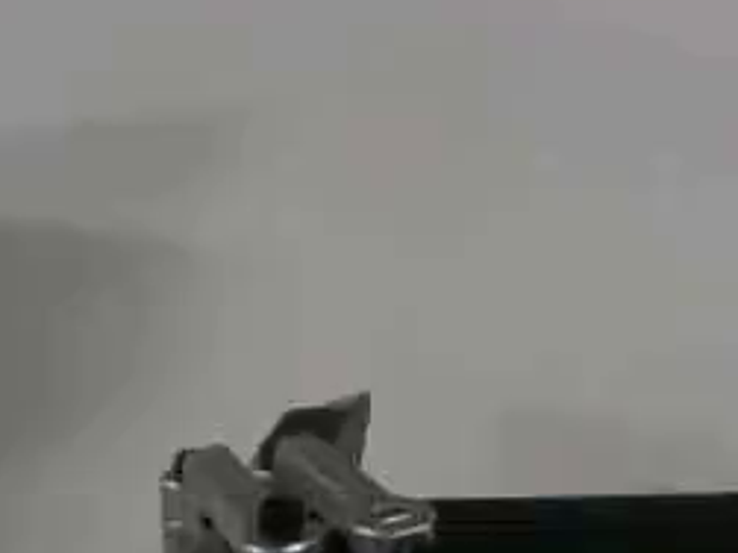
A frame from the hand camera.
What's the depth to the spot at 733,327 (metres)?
Around 0.289m.

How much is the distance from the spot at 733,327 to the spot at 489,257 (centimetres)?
Looks like 8.6cm.

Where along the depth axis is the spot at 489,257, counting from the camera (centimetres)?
Estimated at 33.2cm.

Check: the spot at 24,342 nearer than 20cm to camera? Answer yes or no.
No.

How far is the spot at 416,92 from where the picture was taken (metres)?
Approximately 0.427m.

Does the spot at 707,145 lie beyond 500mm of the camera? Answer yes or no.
No.

